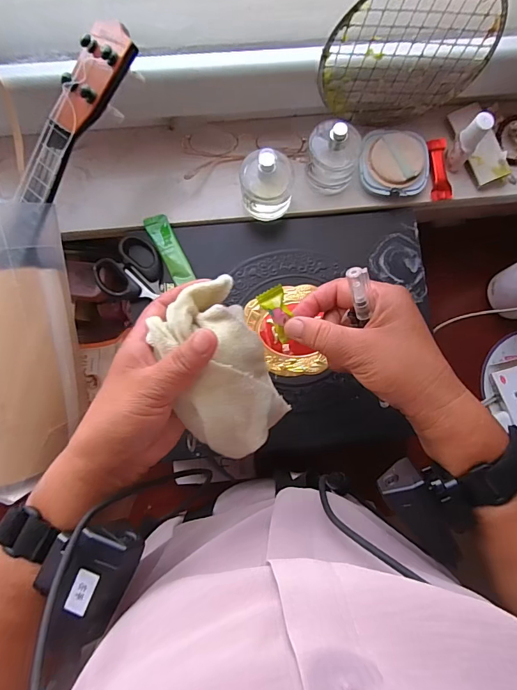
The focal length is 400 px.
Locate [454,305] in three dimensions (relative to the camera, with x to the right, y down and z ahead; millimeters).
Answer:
(280, -55, 555)

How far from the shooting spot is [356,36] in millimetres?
336

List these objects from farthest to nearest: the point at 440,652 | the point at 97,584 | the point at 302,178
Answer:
the point at 302,178, the point at 97,584, the point at 440,652

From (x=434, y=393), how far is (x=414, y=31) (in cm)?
30.9

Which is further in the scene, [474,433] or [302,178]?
[302,178]

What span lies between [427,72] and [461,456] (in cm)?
35.8

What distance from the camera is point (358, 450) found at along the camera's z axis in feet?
1.286

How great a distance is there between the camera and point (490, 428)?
246 millimetres

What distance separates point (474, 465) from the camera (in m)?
0.247

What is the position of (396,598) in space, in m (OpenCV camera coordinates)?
(0.063, 0.115, 0.175)

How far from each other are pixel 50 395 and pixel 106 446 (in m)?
0.153

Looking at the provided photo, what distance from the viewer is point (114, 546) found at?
8.94 inches

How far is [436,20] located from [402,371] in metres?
0.301

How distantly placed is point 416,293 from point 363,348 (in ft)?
0.637

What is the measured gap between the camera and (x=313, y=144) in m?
0.396

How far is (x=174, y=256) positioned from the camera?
0.417m

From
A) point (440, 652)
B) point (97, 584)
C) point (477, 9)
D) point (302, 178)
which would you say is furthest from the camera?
point (302, 178)

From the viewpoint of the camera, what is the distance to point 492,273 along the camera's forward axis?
21.63 inches

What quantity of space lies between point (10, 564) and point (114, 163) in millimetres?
382

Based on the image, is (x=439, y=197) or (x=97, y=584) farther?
(x=439, y=197)

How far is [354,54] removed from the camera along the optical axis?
35.3 cm

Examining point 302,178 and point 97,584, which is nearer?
point 97,584

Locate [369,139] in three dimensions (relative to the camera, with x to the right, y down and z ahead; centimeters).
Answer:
(11.8, -21.7, 42.2)
